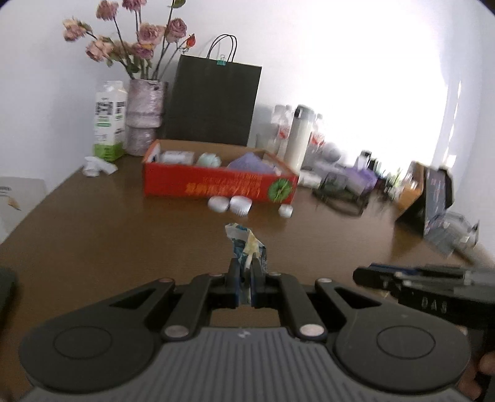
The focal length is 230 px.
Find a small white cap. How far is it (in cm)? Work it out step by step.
Pixel: (219, 204)
Opposite edges: (208, 204), (229, 204)
Span in pixels = 229 - 208 = 21 px
True span ~ 4.1 cm
Depth = focal length * true span / span in pixels = 230 * 4.1 / 21 = 44.9 cm
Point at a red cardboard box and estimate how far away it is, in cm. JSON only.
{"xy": [178, 180], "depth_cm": 43.3}
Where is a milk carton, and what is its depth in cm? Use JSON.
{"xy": [112, 98], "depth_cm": 49.7}
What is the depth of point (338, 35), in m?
0.657
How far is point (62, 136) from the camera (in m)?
0.650
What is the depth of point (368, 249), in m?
0.416
